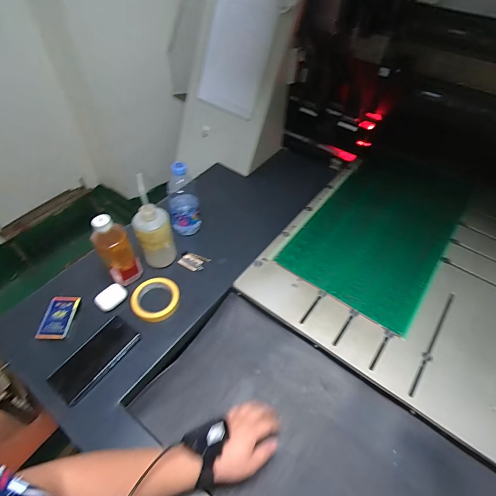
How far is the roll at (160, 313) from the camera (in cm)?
70.7
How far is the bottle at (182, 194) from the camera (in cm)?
78.8
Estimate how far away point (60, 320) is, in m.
0.659
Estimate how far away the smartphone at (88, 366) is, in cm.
62.6
